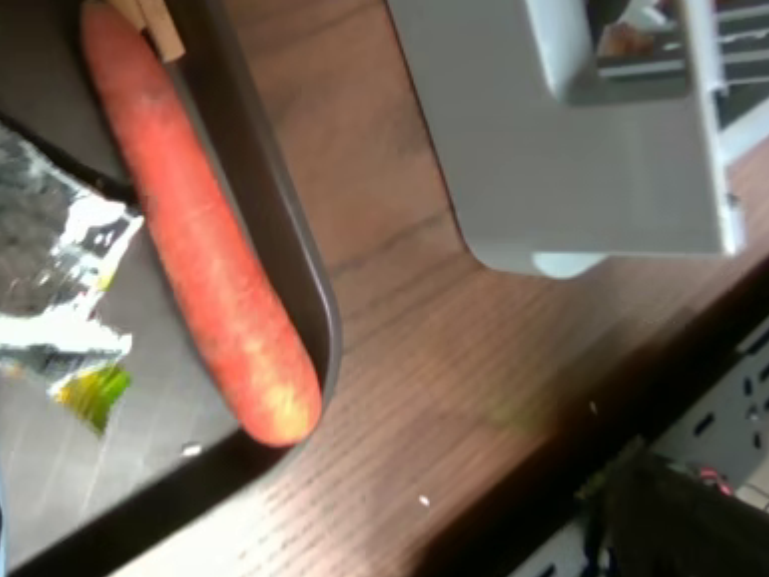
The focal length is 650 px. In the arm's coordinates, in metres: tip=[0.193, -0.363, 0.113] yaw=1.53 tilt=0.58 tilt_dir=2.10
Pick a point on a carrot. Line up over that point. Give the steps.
Carrot: pixel (254, 356)
Where the gripper would land: (120, 328)
Offset right in the picture ~ 0.031 m
Offset up in the picture ~ -0.006 m
Picture right, in the arm's axes = (cos(yaw), sin(yaw)) = (cos(1.53), sin(1.53)) = (0.041, 0.999)
Picture up, in the arm's axes = (-sin(yaw), cos(yaw)) = (-0.999, 0.041)
Move = offset right * picture right + offset up * picture up = 0.031 * (0.041, 0.999) + (-0.006) * (-0.999, 0.041) = (0.007, 0.031) m
New position = tip + move = (0.193, -0.363) + (0.007, 0.031) = (0.200, -0.332) m
Length of the move = sqrt(0.007**2 + 0.031**2) = 0.032 m
Lined up before the move (within 0.02 m)? 0.032 >= 0.02, so no
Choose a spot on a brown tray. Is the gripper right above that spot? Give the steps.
Brown tray: pixel (104, 494)
Where the gripper would land: (120, 328)
Offset right in the picture ~ -0.006 m
Offset up in the picture ~ -0.052 m
Picture right, in the arm's axes = (cos(yaw), sin(yaw)) = (cos(1.53), sin(1.53)) = (0.041, 0.999)
Picture up, in the arm's axes = (-sin(yaw), cos(yaw)) = (-0.999, 0.041)
Move = offset right * picture right + offset up * picture up = -0.006 * (0.041, 0.999) + (-0.052) * (-0.999, 0.041) = (0.052, -0.008) m
New position = tip + move = (0.193, -0.363) + (0.052, -0.008) = (0.245, -0.371) m
Length of the move = sqrt(0.052**2 + (-0.008)**2) = 0.053 m
Lined up (within 0.02 m)? 0.053 >= 0.02, so no
